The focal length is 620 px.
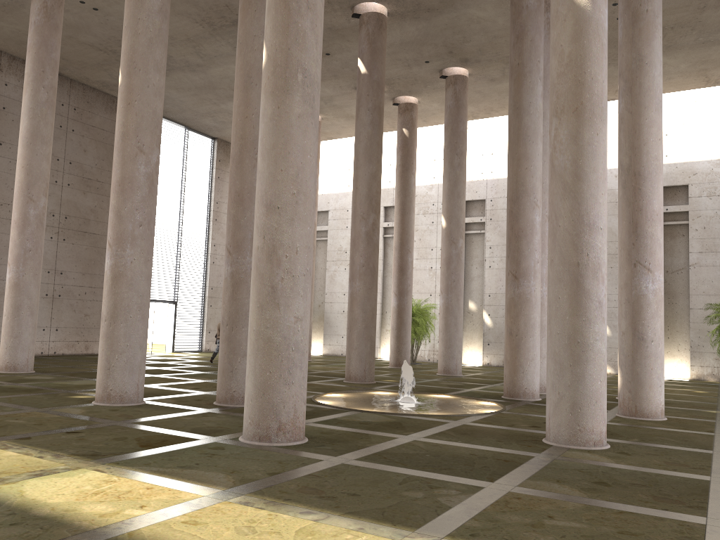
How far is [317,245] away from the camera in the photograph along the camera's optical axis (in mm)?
32337

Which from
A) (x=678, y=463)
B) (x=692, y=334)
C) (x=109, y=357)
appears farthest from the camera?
(x=692, y=334)

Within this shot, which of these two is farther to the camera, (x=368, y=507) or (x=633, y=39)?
(x=633, y=39)

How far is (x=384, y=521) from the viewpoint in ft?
15.9

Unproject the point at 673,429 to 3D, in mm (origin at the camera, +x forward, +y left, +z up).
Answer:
(10361, -5217, -2646)

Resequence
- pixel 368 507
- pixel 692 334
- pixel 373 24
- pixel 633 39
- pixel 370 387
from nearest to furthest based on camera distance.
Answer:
pixel 368 507 < pixel 633 39 < pixel 370 387 < pixel 373 24 < pixel 692 334

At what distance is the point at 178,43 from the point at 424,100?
9.48 meters

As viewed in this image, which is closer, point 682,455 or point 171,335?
point 682,455

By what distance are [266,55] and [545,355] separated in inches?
419

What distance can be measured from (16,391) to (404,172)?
16.0m

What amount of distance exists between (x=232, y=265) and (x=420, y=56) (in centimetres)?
1247

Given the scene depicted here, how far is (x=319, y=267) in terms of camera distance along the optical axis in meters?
32.1

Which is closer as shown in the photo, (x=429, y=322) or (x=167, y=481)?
(x=167, y=481)

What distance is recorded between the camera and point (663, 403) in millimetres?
11546

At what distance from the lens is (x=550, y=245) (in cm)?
886

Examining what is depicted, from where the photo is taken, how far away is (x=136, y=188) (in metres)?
11.0

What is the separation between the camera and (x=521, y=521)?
498cm

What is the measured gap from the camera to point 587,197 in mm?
8566

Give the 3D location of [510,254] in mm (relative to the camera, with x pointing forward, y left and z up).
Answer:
(14424, -3489, 350)

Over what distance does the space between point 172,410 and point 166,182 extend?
19.8 m

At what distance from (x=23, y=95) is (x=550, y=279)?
1463 cm

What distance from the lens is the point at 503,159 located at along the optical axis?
27.5 meters

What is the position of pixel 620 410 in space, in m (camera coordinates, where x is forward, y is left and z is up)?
(11.78, -4.92, -2.66)
